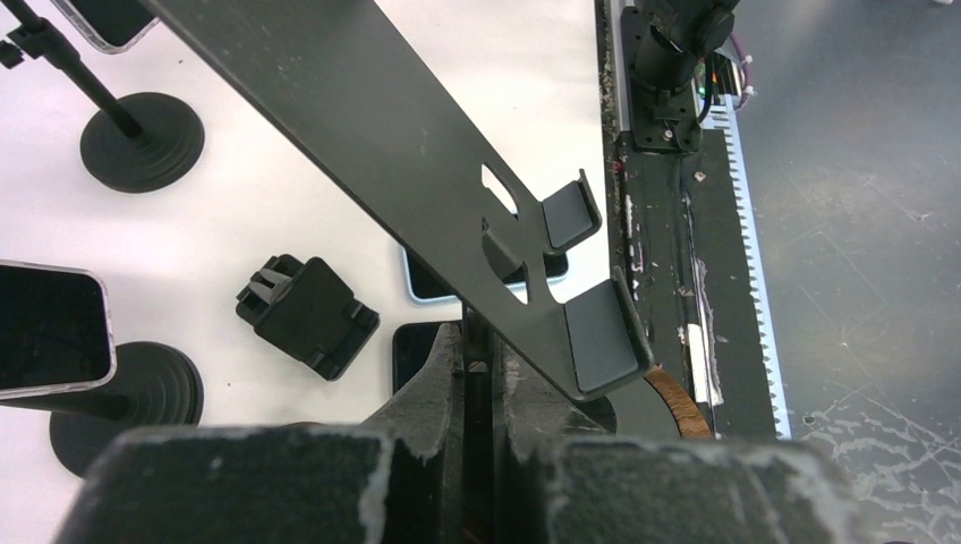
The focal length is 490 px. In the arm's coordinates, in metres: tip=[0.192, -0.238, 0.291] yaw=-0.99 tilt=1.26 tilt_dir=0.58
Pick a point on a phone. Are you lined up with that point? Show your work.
Phone: at (58, 356)
Spot straight below the gripper: (489, 420)
Offset right in the image ≈ -0.246 m
Offset up in the image ≈ 0.023 m
Image right, in the arm's axes = (cos(yaw), sin(yaw)) = (cos(-0.99), sin(-0.99)) = (0.549, -0.836)
Image up, in the arm's axes = (-sin(yaw), cos(yaw)) = (0.836, 0.549)
Move = offset right * image right + offset up * image up = -0.246 * (0.549, -0.836) + 0.023 * (0.836, 0.549) = (-0.116, 0.218) m
New position = tip + move = (0.192, -0.238) + (-0.116, 0.218) = (0.076, -0.020) m
Length of the move = sqrt((-0.116)^2 + 0.218^2) = 0.247 m
Lined up (within 0.02 m)? 0.247 >= 0.02, so no
